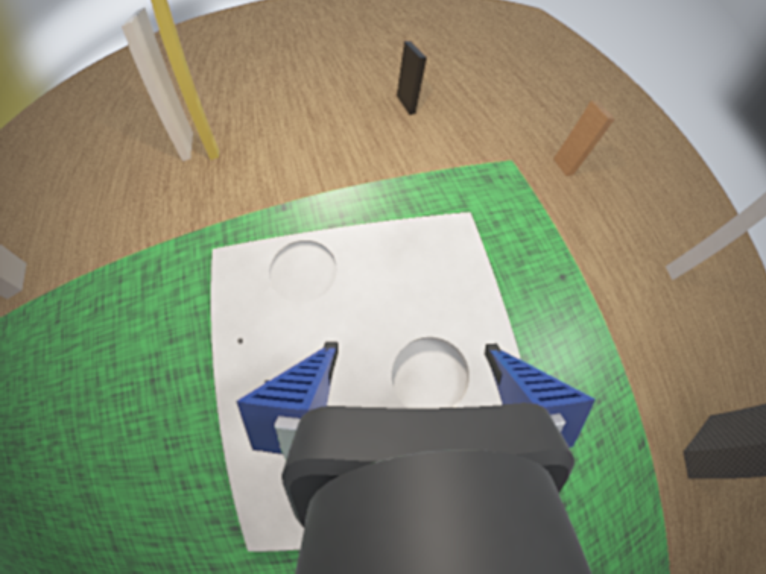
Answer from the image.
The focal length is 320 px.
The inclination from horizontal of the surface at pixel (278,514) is 0 degrees.
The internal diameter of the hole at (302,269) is 5 cm.
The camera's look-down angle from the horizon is 67 degrees.
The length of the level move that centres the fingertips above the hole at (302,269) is 9 cm.
